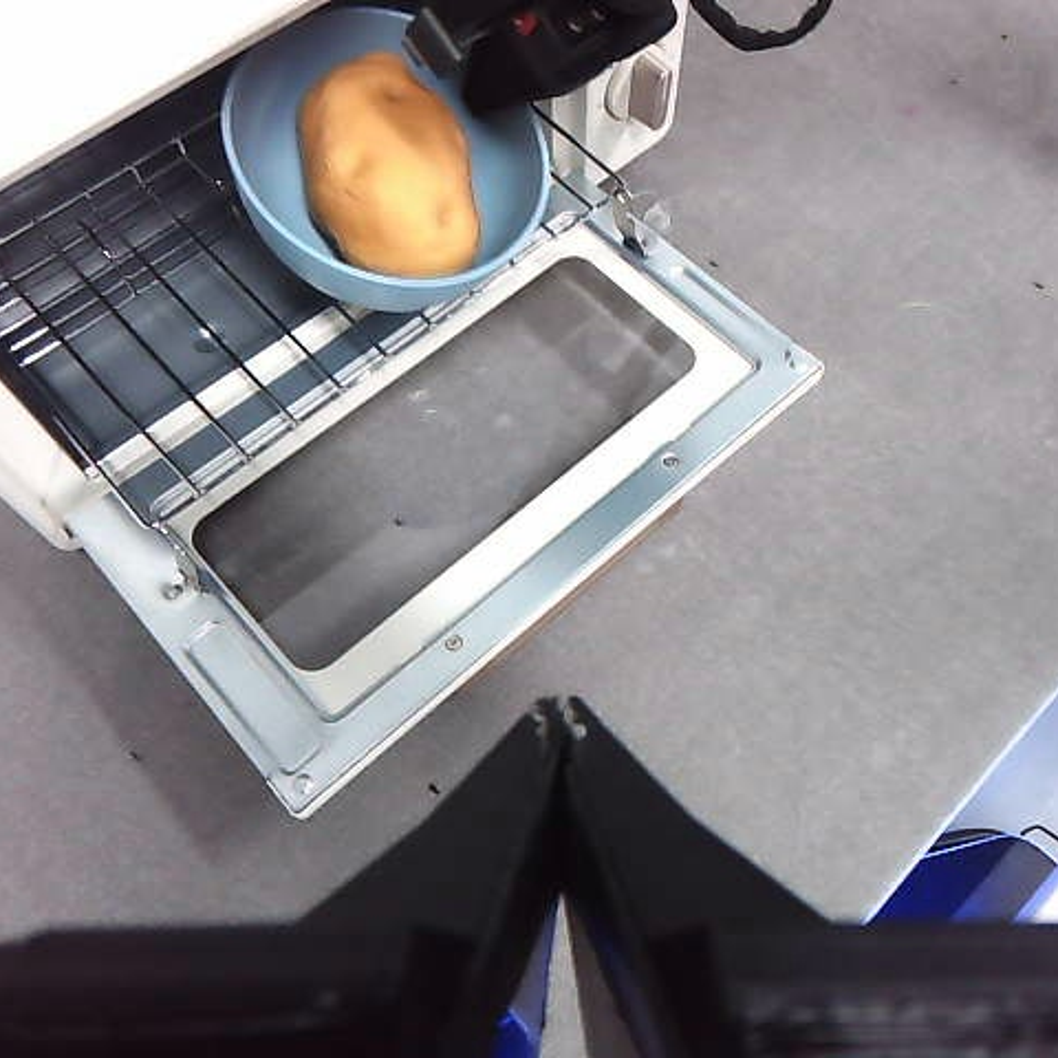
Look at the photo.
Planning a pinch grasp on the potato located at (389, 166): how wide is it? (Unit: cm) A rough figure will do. 7 cm.
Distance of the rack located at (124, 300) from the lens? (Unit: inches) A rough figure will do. 19 in.
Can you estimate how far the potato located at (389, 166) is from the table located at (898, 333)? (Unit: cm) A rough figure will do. 27 cm.
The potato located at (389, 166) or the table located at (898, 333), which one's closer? The potato.
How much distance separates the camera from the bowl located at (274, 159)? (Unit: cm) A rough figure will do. 42 cm.
